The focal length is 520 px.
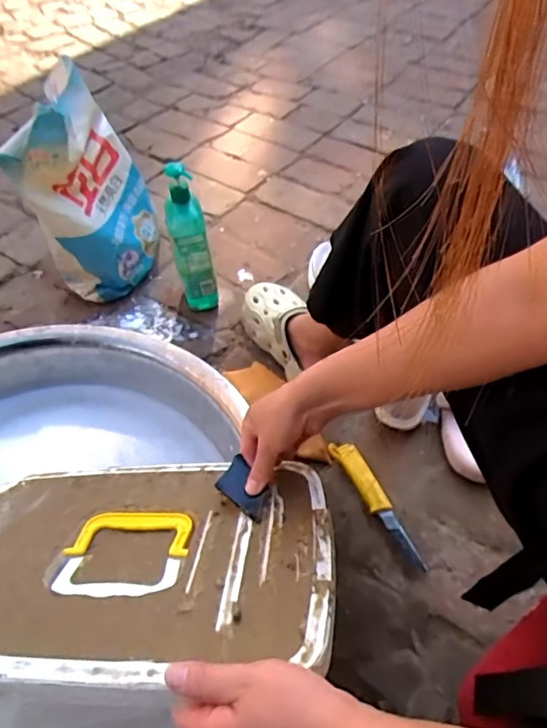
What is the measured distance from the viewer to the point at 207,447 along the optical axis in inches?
30.22

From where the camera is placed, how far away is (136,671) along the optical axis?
0.388 metres

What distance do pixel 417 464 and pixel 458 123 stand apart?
3.637 feet

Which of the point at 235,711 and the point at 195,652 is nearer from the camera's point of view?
the point at 235,711

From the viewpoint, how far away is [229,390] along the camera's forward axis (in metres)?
0.704

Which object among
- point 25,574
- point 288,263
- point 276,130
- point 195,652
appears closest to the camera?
point 195,652

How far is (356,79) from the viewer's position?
160.4 cm

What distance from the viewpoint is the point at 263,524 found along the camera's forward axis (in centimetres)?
53.0

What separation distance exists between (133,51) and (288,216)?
1172 mm

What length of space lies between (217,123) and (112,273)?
0.703 metres

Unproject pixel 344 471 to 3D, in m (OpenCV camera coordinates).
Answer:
(0.106, 0.159, 0.797)

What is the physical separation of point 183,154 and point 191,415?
871 mm

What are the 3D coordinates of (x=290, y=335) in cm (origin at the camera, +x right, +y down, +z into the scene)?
(2.8, -4.9, 86.6)

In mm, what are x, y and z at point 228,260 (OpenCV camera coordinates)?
(-94, -219, 1092)

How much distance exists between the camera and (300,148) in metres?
1.361

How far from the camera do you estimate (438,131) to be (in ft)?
4.753

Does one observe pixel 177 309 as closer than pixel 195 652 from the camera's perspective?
No

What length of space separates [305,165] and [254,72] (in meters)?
0.595

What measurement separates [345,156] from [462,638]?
1.097 meters

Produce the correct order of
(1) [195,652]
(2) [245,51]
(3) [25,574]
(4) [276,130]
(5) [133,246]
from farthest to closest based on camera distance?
1. (2) [245,51]
2. (4) [276,130]
3. (5) [133,246]
4. (3) [25,574]
5. (1) [195,652]

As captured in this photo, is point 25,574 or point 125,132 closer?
point 25,574

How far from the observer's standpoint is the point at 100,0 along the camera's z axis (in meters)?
2.242

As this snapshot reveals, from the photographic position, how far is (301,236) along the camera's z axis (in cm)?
114.7
